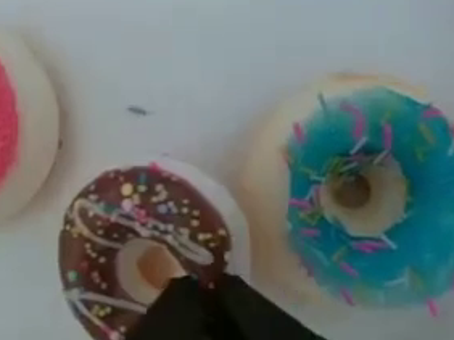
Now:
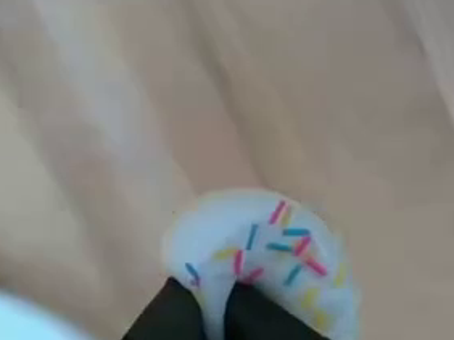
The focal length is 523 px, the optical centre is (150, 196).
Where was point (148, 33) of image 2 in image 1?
out of view
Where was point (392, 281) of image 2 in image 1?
out of view
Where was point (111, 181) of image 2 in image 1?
out of view
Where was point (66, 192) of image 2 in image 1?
out of view
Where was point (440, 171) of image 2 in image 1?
out of view
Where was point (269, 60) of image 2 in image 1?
out of view
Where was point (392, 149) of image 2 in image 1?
out of view
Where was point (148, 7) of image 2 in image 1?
out of view
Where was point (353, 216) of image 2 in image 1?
out of view
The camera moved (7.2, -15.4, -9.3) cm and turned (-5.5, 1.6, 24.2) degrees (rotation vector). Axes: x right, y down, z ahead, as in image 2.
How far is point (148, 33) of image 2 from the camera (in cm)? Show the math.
In image 1: out of view, so can't triangulate
Estimated depth ~ 18.8 cm
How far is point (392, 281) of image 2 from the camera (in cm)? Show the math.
In image 1: out of view, so can't triangulate
Estimated depth ~ 19.7 cm
